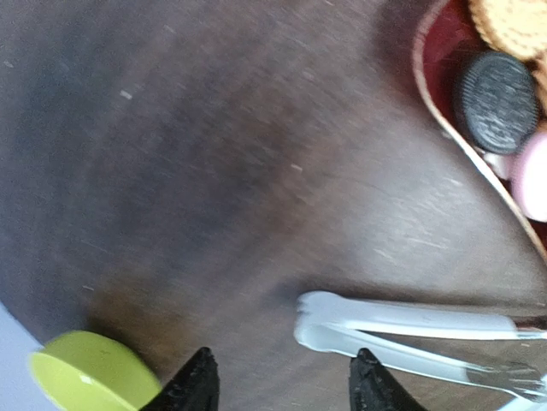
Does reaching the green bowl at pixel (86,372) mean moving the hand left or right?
left
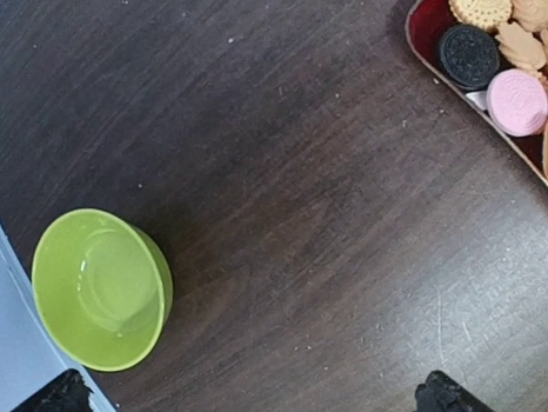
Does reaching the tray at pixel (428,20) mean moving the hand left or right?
right
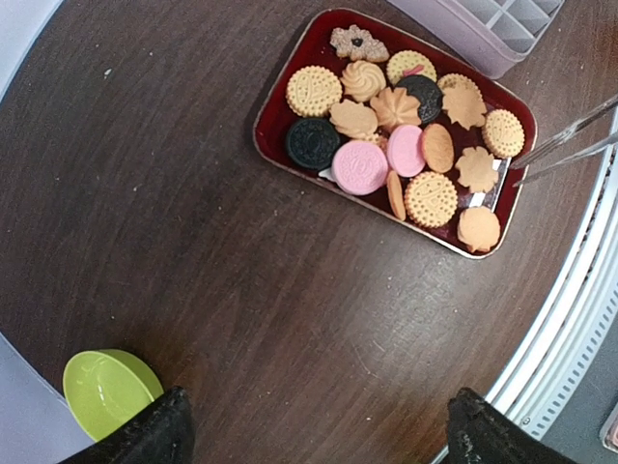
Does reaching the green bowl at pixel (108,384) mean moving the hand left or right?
left
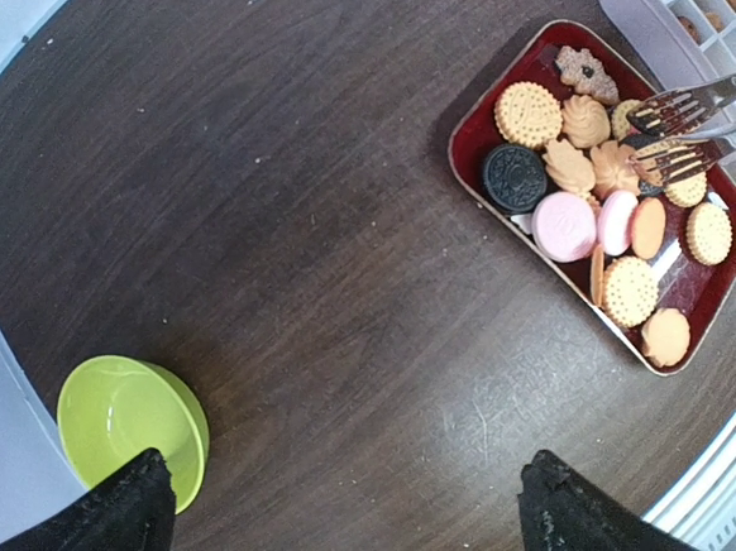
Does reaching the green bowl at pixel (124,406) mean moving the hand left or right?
left
